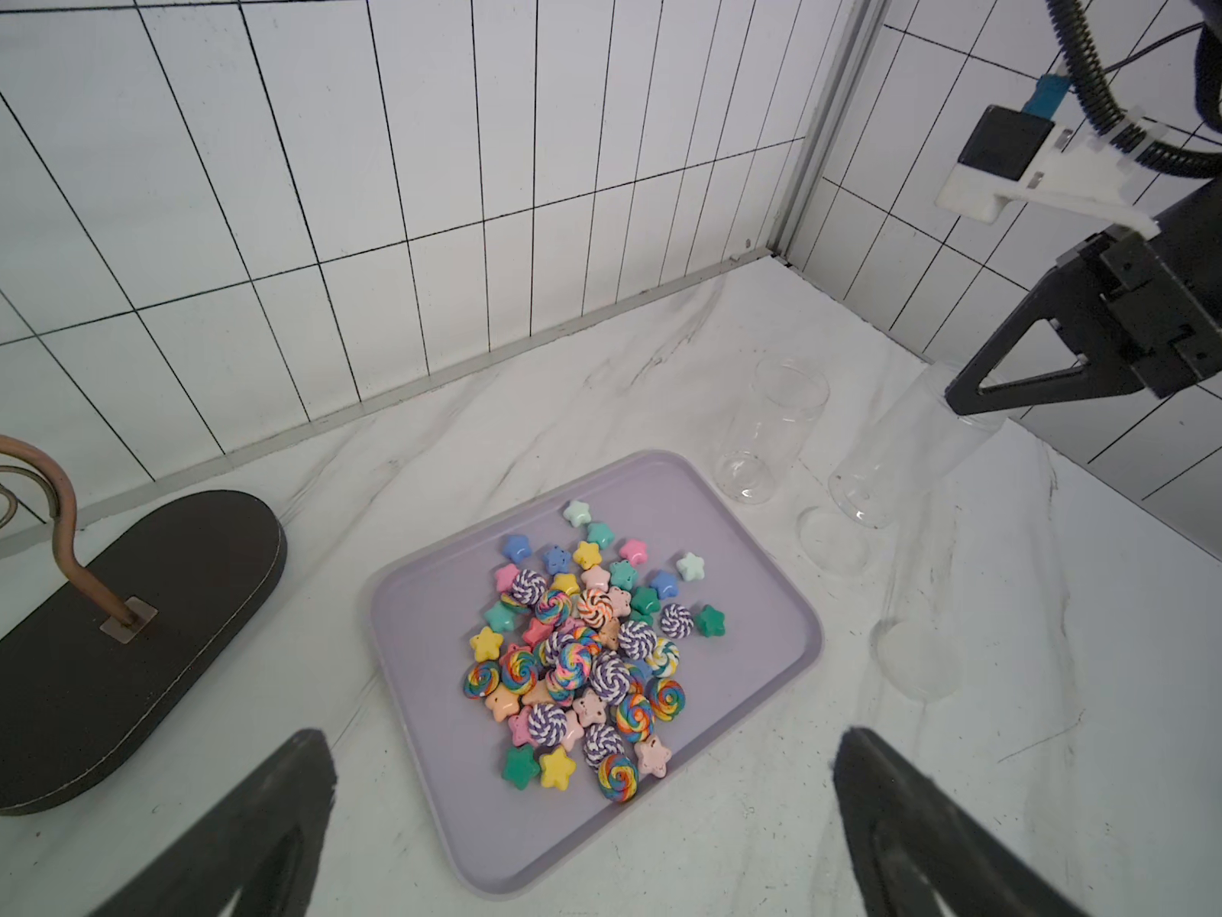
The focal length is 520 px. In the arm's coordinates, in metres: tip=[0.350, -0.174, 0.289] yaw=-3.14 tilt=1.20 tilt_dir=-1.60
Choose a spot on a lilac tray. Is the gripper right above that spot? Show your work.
Lilac tray: at (647, 494)
Going straight down, the gripper lands at: (530, 885)
Offset right in the picture ≈ 0.093 m
Offset up in the picture ≈ 0.269 m
Picture right, in the arm's axes = (cos(yaw), sin(yaw)) = (cos(-3.14), sin(-3.14)) = (-1.000, -0.002)
Picture up, in the arm's axes = (-sin(yaw), cos(yaw)) = (0.002, -1.000)
Move = offset right × picture right + offset up × picture up = 0.093 × (-1.000, -0.002) + 0.269 × (0.002, -1.000) = (-0.092, -0.269) m
Goal = tip + move = (0.350, -0.174) + (-0.092, -0.269) = (0.258, -0.443) m
Length of the move = √((-0.092)² + (-0.269)²) = 0.284 m
Lined up (within 0.02 m)? 0.284 ≥ 0.02, so no
